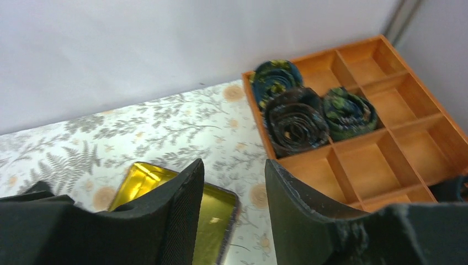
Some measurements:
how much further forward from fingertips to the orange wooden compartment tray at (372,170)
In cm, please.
10.7
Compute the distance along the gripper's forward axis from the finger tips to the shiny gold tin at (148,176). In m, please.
0.102
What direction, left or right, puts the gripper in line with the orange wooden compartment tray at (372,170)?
right
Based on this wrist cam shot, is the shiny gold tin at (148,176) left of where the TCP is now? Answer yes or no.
yes
